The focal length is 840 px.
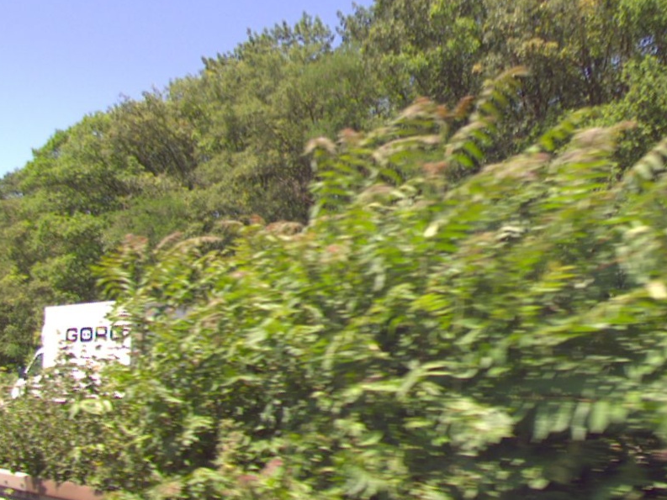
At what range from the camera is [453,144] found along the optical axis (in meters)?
3.49

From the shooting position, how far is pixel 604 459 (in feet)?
8.58

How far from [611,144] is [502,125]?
44 cm

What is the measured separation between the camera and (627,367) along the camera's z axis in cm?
247

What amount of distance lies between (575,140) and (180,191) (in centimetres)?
5231

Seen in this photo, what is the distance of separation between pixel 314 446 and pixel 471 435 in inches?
643

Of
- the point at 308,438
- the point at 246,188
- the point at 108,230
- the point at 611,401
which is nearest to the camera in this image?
the point at 611,401

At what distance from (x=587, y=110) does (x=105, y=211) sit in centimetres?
5826

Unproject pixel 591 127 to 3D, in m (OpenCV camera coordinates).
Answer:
(0.97, -0.44, 3.16)

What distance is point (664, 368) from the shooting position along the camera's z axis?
2.48 metres

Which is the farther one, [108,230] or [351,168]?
[108,230]

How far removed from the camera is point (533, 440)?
9.18 feet

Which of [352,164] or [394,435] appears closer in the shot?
[352,164]

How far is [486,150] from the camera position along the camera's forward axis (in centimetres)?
331

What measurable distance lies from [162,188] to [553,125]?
4832cm

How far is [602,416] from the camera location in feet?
7.79

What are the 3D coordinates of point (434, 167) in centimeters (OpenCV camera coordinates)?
(43, -33, 357)

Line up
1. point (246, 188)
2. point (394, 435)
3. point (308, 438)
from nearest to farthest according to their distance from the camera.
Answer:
point (308, 438)
point (394, 435)
point (246, 188)

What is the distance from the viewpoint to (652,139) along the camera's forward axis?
3488 millimetres

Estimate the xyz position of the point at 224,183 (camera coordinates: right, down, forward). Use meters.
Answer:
(-5.80, -3.38, 46.07)

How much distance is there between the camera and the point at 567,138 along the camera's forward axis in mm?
3060

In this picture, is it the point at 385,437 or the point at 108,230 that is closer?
the point at 385,437

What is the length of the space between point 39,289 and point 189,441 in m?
40.0
